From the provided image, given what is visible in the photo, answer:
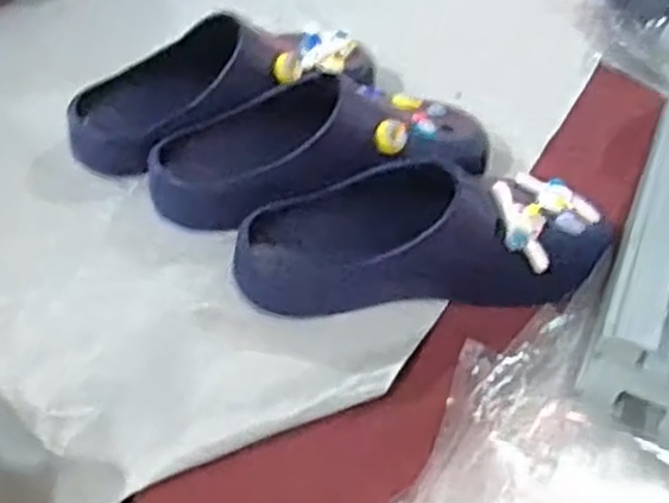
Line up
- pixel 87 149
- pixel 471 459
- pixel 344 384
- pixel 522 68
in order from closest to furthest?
pixel 471 459
pixel 344 384
pixel 87 149
pixel 522 68

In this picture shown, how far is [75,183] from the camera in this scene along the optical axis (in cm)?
65.6

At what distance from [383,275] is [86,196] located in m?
0.24

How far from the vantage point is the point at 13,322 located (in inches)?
22.25

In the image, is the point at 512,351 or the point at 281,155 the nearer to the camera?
the point at 512,351

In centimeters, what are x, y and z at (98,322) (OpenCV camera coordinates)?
(-15.8, 4.8, 57.2)

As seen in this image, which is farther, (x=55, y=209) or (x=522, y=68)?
(x=522, y=68)

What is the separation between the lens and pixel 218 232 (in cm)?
62.7

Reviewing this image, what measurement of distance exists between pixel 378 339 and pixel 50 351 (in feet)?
0.70

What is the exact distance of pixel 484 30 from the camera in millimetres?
942

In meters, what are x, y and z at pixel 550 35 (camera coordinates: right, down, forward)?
(0.237, -0.237, 0.932)

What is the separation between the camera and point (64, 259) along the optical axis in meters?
0.61

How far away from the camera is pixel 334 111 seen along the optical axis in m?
0.62

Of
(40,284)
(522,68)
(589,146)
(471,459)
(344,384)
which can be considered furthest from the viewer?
(522,68)

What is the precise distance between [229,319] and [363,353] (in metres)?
0.09

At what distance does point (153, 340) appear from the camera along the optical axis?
56.4cm

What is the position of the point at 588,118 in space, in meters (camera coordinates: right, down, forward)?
(0.240, -0.126, 0.811)

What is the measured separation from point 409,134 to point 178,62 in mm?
195

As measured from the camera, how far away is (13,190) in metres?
0.65

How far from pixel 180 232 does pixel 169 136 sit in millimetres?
80

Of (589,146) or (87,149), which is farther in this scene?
(589,146)

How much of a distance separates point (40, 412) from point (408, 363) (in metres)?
0.23

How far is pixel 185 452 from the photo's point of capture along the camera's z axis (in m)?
0.50
